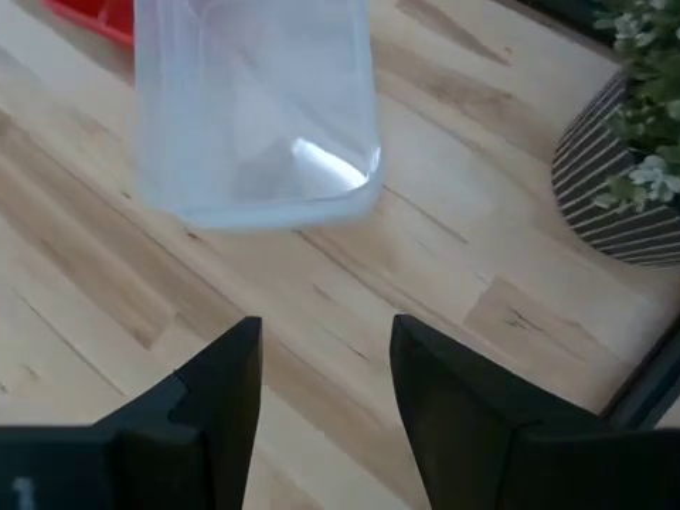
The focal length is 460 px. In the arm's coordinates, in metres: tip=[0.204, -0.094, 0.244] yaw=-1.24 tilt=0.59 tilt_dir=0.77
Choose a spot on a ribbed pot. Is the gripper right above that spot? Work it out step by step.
Ribbed pot: at (649, 238)
Spot straight below the gripper: (388, 335)
Error right in the image ≈ 0.149 m
Error up in the image ≈ 0.053 m
Image right, in the arm's axes = (cos(yaw), sin(yaw)) = (cos(-1.24), sin(-1.24)) = (0.325, -0.946)
Image up, in the arm's axes = (-sin(yaw), cos(yaw)) = (0.946, 0.325)
Move = error right × image right + error up × image up = 0.149 × (0.325, -0.946) + 0.053 × (0.946, 0.325) = (0.099, -0.124) m
Target = tip + move = (0.204, -0.094) + (0.099, -0.124) = (0.303, -0.218) m
Length of the move = √(0.099² + (-0.124)²) = 0.159 m
Lined up (within 0.02 m)? 0.159 ≥ 0.02, so no
